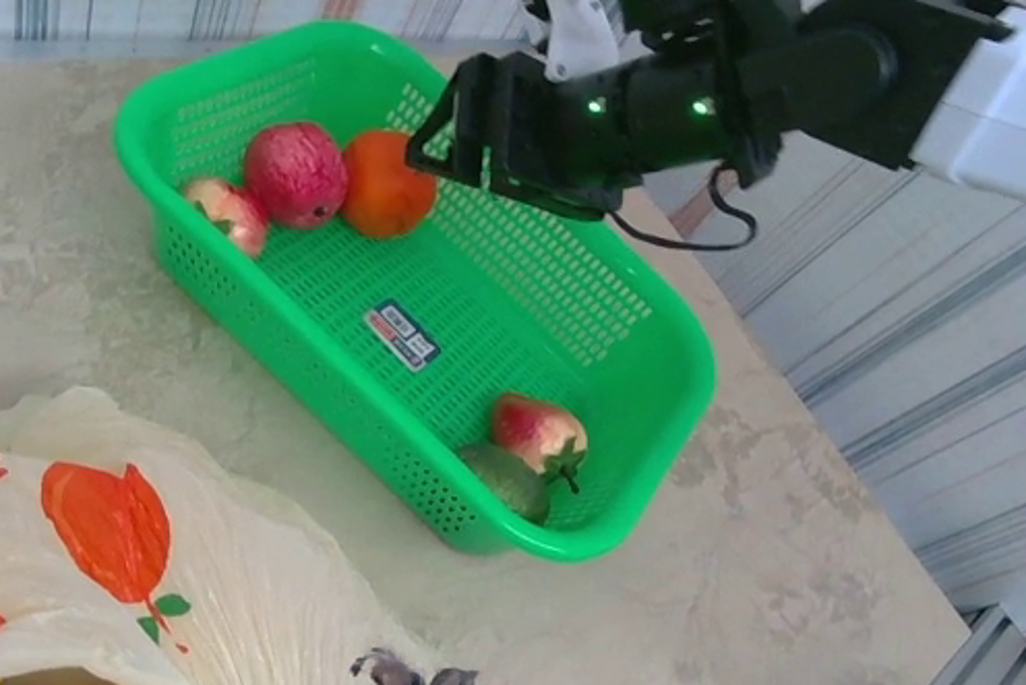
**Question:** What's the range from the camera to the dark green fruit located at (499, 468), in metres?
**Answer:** approximately 0.482 m

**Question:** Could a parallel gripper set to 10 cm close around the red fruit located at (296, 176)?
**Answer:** yes

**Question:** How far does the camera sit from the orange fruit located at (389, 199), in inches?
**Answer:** approximately 22.1 in

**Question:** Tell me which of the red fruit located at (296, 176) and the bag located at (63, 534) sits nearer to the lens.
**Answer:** the bag

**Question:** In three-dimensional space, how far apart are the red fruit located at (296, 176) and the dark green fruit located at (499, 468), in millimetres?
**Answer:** approximately 230 mm

